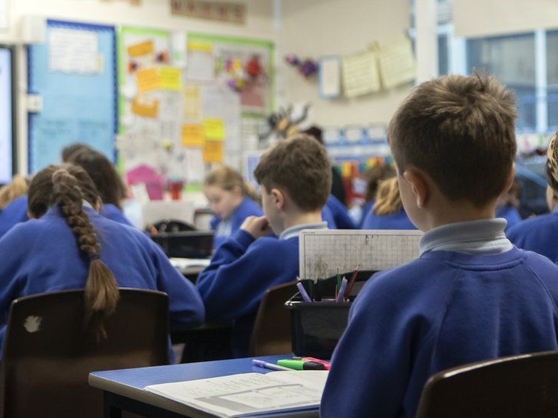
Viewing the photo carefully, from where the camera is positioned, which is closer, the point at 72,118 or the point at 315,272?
the point at 315,272

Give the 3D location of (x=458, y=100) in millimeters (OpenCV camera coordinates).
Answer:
(243, -148, 1225)

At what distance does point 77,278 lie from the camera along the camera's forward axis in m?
2.36

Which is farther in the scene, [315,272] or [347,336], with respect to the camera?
[315,272]

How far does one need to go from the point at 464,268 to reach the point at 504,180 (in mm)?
145

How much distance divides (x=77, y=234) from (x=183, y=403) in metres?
1.06

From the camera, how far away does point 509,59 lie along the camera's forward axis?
21.1ft

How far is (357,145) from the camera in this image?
7.22 metres

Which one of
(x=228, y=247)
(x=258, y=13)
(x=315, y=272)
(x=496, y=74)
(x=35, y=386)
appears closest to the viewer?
(x=315, y=272)

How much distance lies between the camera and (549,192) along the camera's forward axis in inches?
112

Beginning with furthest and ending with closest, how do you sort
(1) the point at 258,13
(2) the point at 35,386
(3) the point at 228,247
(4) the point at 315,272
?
(1) the point at 258,13, (3) the point at 228,247, (2) the point at 35,386, (4) the point at 315,272

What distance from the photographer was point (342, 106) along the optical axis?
7.38 metres

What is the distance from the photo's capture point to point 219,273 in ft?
8.62

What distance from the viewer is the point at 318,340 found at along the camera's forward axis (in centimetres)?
181

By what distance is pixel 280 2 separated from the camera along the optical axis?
7860mm

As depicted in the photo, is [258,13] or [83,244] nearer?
[83,244]

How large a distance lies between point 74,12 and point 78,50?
285mm

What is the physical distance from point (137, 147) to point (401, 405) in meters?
6.01

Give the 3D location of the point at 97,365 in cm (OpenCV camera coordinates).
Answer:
(-46, 39, 228)

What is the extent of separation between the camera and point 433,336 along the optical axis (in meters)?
1.17

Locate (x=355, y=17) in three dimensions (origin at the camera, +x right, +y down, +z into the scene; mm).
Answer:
(620, -1547, 7326)

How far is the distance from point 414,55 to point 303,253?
527 centimetres

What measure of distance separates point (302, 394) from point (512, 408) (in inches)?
19.5
